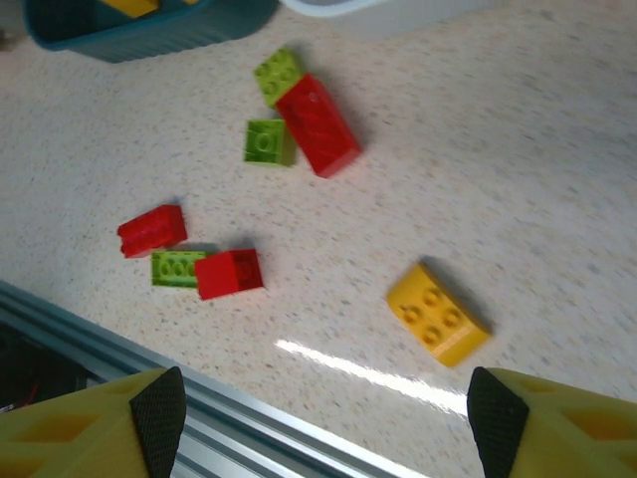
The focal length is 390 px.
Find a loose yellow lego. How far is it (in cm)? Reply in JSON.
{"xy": [438, 312], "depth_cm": 22.7}
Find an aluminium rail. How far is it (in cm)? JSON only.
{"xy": [99, 339], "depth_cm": 40.6}
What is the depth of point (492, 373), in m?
0.082
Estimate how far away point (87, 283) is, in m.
0.411
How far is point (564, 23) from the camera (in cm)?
21.3
